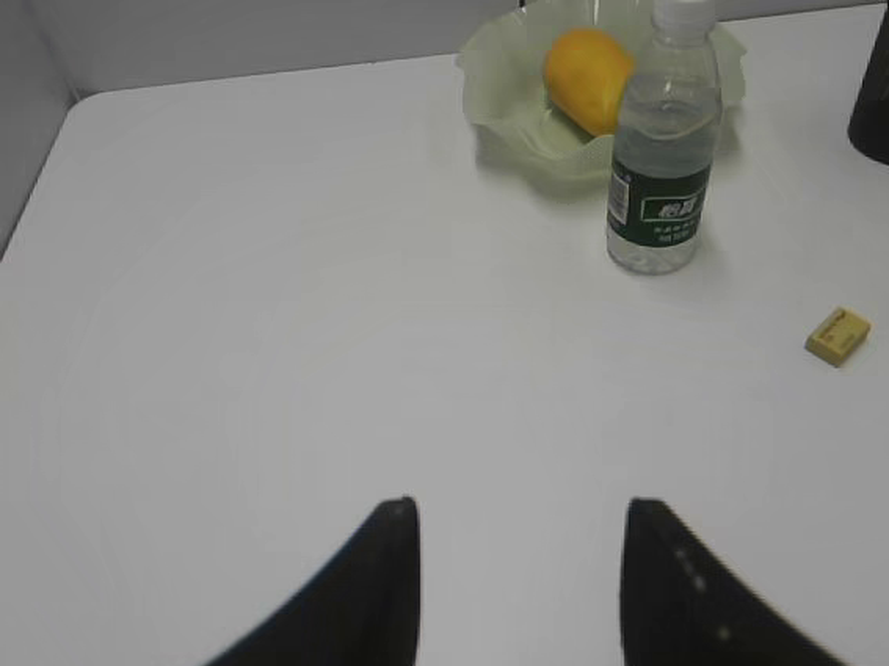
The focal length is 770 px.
Q: After rotating this photo by 360 degrees, is the yellow eraser to the right or left of the bottle at (670,105)?
A: Right
Q: Which way should I slide the picture under the crop box to centre the yellow eraser, left or right?
A: Left
Q: Cropping in from just one edge, from which edge, top or bottom, would the bottle at (670,105) survive longer than the yellow eraser?
A: Bottom
